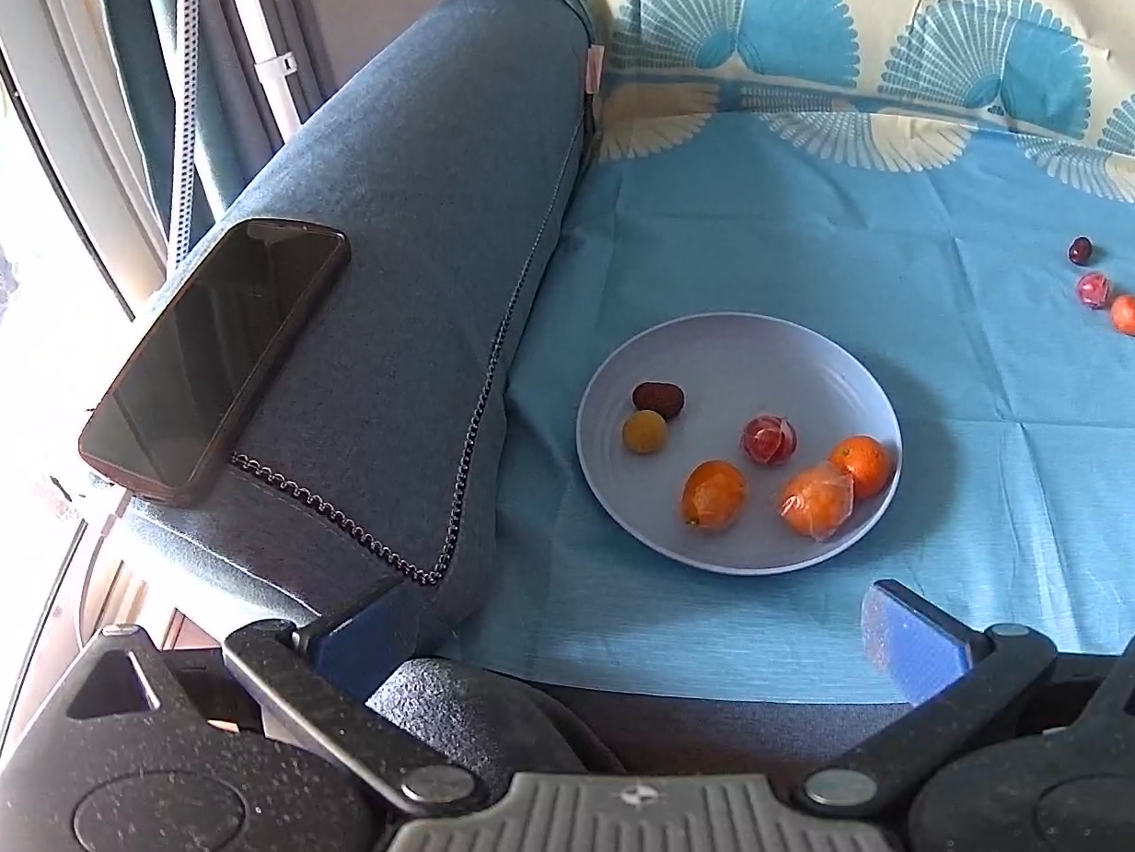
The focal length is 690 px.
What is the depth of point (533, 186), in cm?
51.7
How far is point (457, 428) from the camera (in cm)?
37.2
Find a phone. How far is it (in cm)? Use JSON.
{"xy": [212, 355], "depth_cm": 26.4}
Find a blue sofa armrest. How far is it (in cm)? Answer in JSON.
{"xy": [404, 191], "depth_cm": 37.8}
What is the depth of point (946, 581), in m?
0.370
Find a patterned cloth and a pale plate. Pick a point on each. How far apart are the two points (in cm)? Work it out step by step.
Patterned cloth: at (985, 34), depth ~ 60.7 cm
Pale plate: at (614, 394), depth ~ 44.2 cm
Difference in the image plane ~ 57.2 cm
Depth difference = 60.7 - 44.2 = 16.5 cm
Distance = sqrt(difference in the image plane**2 + depth difference**2) = sqrt(57.2**2 + 16.5**2) = 59.5 cm
